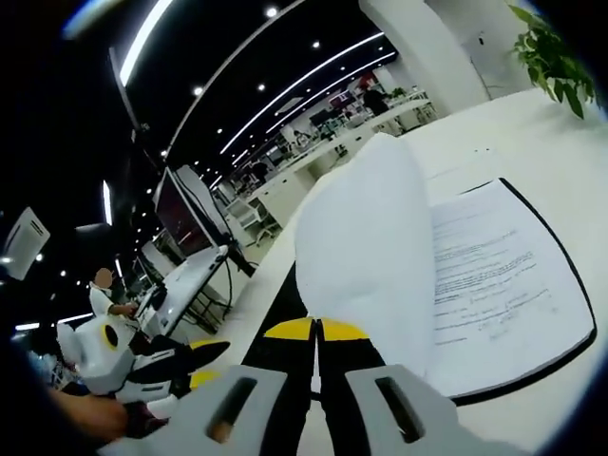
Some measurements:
Question: Check whether the surface at (300, 191) lies at a greater depth than the surface at (177, 199). True or false?
Answer: true

Question: At what distance from the camera does the surface at (203, 255) appear? Answer in millimeters. Digits only.
Answer: 488

Question: I want the one farther from the camera, the surface at (282, 135) or the surface at (221, 250).
Answer: surface at (282, 135)

Question: I need to know which of the surface at (311, 177) and the surface at (329, 176) is farther from the camera.
Answer: surface at (311, 177)

Question: How far is it from the surface at (221, 250) over to the surface at (203, 255)? Answer in millimeters. Digits only.
Answer: 102

Question: Roughly how far is the surface at (311, 177) from the surface at (282, 135) in the actual scene? Answer in millimeters. Digits only.
Answer: 3387

